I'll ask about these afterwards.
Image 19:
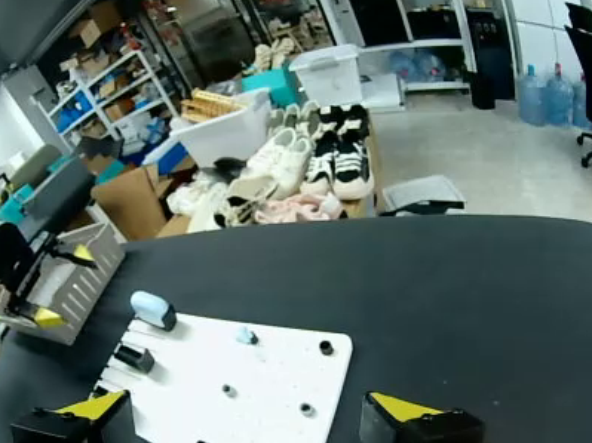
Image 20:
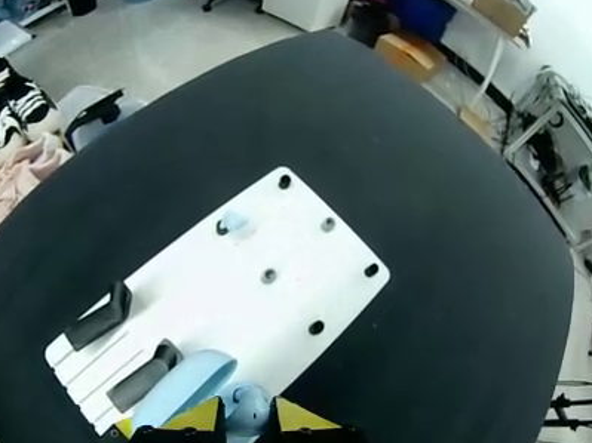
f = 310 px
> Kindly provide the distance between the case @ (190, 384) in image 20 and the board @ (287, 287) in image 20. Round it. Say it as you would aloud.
Nineteen centimetres
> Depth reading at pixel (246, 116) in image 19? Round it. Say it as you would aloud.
One hundred fifteen centimetres
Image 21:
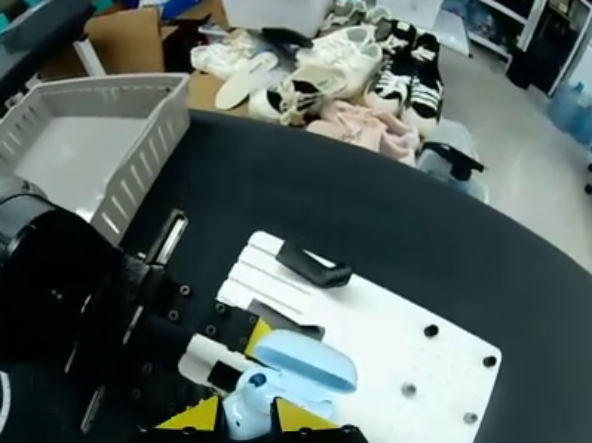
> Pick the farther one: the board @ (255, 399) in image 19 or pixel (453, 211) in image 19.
Pixel (453, 211) in image 19
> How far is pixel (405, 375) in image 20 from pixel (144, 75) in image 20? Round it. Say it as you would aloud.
One hundred eighty-two centimetres
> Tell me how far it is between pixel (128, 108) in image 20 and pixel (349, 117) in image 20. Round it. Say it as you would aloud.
Ninety-five centimetres
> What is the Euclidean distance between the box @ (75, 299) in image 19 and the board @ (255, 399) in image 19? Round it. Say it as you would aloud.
Thirty-seven centimetres
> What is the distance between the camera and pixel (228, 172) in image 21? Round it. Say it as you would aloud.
Thirty-seven centimetres
